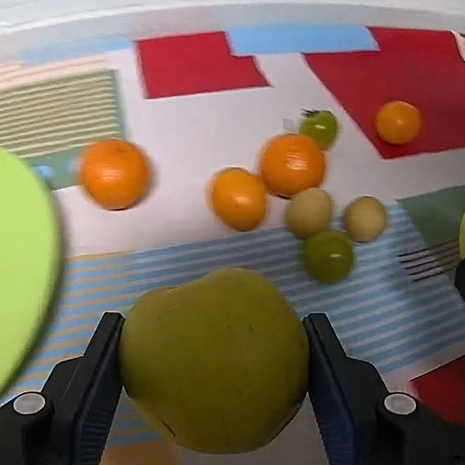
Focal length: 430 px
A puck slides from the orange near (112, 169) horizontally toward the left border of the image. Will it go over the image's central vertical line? No.
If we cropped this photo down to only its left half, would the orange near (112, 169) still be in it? Yes.
